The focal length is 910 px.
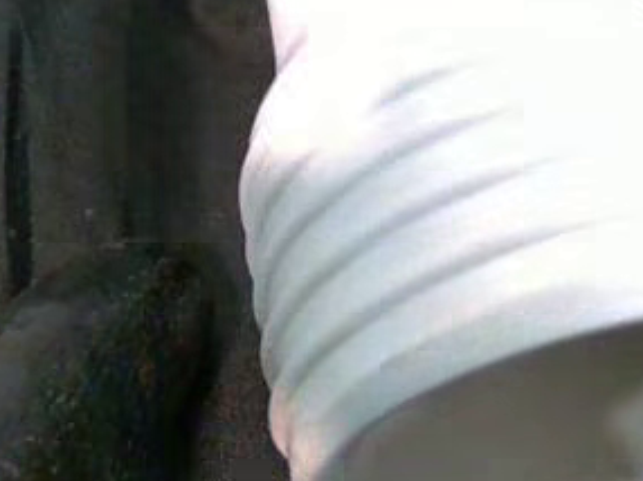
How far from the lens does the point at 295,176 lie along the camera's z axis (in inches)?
2.85

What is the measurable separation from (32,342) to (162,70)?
6.0 centimetres

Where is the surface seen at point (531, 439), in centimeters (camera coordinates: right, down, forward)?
(1.9, 1.8, 8.4)

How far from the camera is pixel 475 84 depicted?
0.068 meters

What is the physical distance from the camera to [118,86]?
0.403ft

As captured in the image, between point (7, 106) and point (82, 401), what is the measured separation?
60 millimetres

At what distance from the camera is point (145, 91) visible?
0.123m

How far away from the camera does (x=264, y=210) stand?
2.96 inches

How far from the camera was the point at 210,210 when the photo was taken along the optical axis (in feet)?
0.369

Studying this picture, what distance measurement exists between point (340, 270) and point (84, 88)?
0.066m

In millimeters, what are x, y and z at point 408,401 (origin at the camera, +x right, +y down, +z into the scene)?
(6, 11, 62)

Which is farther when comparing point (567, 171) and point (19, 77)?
point (19, 77)

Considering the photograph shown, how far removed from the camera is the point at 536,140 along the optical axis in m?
0.065

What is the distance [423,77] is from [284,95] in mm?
14

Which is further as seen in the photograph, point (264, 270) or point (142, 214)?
point (142, 214)

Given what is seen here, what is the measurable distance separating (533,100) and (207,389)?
0.049m

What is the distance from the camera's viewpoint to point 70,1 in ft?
0.428

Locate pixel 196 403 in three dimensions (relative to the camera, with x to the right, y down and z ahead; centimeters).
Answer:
(-1.3, 1.7, 9.8)

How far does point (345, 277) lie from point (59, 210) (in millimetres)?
54

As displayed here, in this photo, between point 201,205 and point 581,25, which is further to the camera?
point 201,205

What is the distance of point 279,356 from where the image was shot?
0.070m
